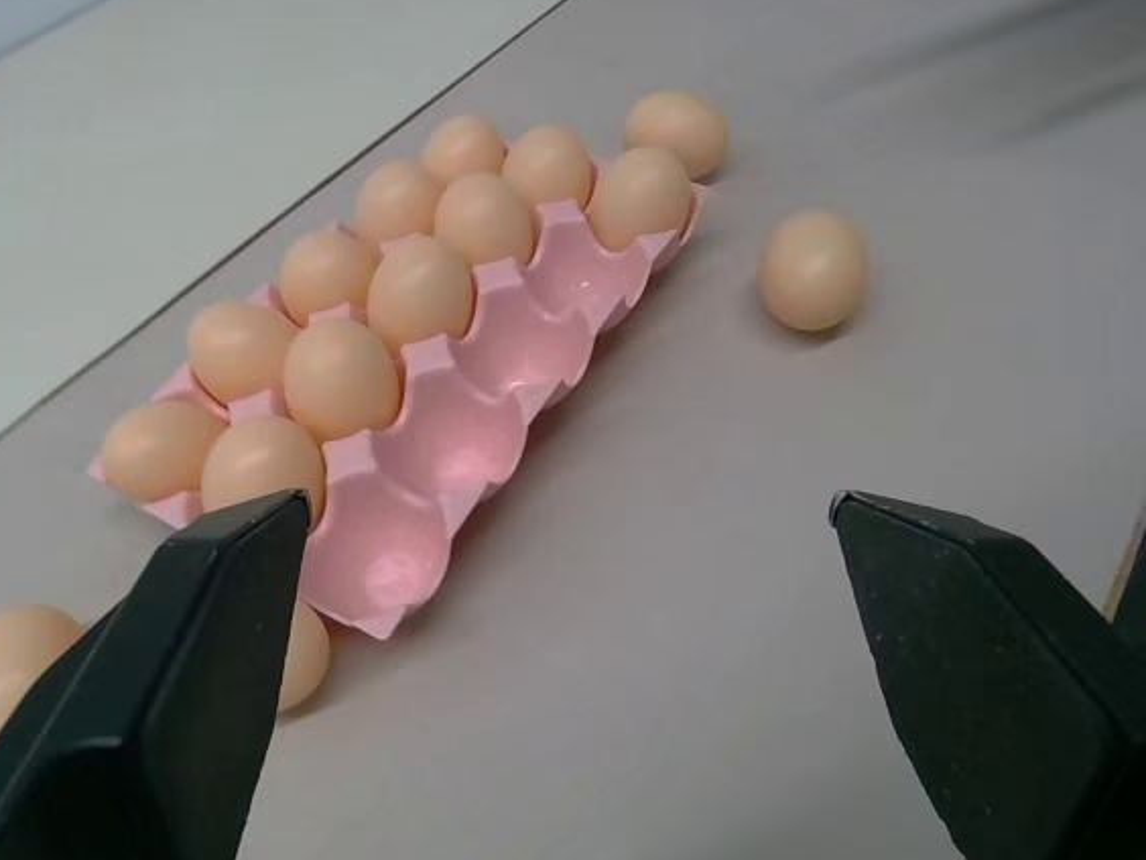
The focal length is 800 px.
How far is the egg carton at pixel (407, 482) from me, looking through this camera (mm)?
approximately 254 millimeters
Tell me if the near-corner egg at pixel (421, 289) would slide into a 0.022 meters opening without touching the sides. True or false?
false
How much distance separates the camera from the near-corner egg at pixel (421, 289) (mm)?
approximately 275 millimeters
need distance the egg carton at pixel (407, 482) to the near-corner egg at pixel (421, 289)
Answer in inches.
approximately 2.8 inches
